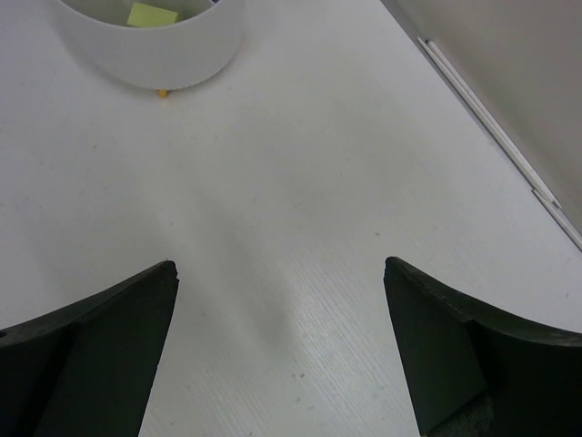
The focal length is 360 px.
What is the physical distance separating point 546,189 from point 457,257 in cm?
13.7

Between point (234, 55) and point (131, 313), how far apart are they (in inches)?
12.13

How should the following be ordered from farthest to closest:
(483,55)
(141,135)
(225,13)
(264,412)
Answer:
(483,55) → (141,135) → (264,412) → (225,13)

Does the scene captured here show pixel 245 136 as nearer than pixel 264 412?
No

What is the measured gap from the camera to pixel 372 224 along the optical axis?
0.331 meters

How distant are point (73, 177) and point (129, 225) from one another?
0.213 ft

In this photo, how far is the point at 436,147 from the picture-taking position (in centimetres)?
35.8

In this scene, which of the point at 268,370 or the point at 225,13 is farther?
the point at 268,370

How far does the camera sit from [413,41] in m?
0.401

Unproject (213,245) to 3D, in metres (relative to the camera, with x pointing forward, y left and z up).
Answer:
(0.307, 0.068, -0.021)

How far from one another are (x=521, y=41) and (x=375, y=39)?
0.136m

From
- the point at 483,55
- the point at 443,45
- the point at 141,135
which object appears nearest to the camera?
the point at 141,135

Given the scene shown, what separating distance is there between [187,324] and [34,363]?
232mm

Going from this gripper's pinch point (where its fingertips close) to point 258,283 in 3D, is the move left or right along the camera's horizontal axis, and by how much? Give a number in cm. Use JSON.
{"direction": "left", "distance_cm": 2.4}

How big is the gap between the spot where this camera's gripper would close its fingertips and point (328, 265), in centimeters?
17.3

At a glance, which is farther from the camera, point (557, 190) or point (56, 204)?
point (557, 190)

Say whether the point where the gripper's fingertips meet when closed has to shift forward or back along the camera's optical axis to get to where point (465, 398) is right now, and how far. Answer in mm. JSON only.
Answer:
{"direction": "back", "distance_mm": 69}

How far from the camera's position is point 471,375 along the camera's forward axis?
7.7 centimetres

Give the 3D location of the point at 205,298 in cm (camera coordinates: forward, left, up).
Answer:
(29.7, 7.2, -6.4)

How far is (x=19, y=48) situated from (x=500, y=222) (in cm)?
48.0

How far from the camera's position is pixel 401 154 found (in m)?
0.351

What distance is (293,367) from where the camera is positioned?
294 millimetres

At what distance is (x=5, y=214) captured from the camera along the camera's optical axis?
0.290 metres

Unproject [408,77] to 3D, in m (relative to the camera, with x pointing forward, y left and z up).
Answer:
(0.373, -0.121, 0.149)

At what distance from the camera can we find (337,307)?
1.015 ft

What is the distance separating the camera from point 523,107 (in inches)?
14.36

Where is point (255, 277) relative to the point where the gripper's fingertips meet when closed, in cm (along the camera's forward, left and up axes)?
(15.7, 2.6, -2.8)
